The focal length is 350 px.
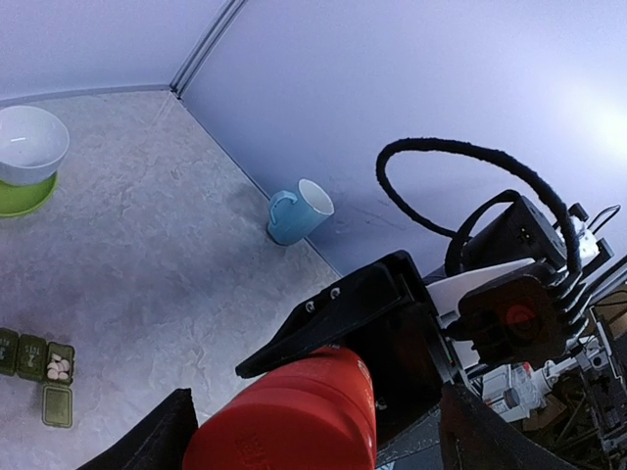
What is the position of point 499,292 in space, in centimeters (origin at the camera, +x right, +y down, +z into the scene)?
(7.0, 2.1, 11.7)

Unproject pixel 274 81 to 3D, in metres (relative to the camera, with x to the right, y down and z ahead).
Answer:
(-0.087, -0.336, 0.703)

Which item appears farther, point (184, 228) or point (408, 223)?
point (408, 223)

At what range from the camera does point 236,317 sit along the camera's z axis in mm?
469

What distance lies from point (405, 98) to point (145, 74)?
1.844 feet

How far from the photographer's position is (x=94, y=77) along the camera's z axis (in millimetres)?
535

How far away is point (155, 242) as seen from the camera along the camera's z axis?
0.448 m

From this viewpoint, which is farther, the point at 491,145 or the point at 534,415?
the point at 534,415

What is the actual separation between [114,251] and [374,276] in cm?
36.5

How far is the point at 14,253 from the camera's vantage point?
28.4cm

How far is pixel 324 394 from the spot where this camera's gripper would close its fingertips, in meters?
0.012

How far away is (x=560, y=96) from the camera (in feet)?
1.657

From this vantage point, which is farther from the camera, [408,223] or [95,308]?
[408,223]

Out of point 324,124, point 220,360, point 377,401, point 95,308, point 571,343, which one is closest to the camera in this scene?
point 571,343

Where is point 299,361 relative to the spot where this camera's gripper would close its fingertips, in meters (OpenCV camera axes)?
(-0.007, -0.003, 0.030)

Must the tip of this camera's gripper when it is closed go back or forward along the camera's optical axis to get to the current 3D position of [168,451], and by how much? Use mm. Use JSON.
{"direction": "back", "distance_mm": 23}

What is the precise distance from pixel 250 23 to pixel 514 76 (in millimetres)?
570

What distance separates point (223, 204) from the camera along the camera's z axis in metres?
0.602

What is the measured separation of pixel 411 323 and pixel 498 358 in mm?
46

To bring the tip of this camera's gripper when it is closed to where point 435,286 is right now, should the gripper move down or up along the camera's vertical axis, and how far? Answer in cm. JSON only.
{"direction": "up", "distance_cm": 2.4}

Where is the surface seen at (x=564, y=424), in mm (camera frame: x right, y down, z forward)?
(2584, 1951, 2540)

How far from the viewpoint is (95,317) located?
0.322m

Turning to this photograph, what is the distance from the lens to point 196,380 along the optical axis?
1.200ft

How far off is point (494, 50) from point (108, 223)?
27.83 inches

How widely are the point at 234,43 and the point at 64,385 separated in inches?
29.28

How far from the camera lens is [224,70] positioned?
0.735 m

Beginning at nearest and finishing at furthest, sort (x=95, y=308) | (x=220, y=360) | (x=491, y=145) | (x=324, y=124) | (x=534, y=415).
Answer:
(x=95, y=308) → (x=220, y=360) → (x=491, y=145) → (x=324, y=124) → (x=534, y=415)
